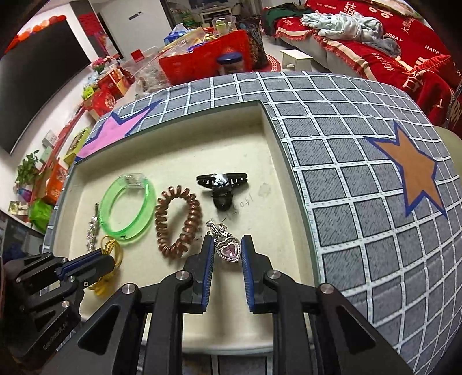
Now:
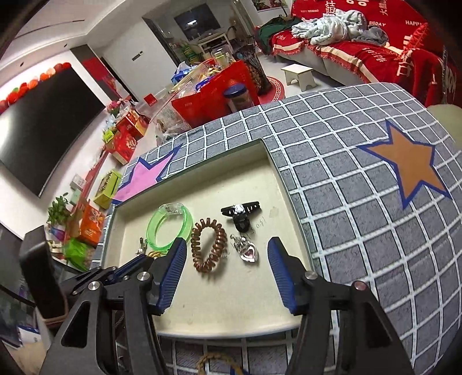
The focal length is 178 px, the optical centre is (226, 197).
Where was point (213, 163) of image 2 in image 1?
[195, 120]
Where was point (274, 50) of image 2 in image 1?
[277, 33]
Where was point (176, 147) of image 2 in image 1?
[154, 103]
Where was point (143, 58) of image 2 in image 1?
[141, 19]
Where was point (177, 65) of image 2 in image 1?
[173, 27]
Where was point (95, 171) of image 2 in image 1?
[69, 128]
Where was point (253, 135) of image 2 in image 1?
[246, 99]
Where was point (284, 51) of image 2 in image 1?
[288, 36]
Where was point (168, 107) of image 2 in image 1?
[154, 64]
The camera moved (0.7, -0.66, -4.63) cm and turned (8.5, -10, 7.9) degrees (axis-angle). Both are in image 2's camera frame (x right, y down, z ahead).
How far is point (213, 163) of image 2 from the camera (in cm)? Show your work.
Same point in image 1: (195, 120)
Lens distortion: too large to triangulate
Depth ≈ 23.9 cm
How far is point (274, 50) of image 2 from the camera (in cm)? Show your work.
Same point in image 1: (277, 33)
Lens distortion: too large to triangulate
Depth ≈ 161.9 cm
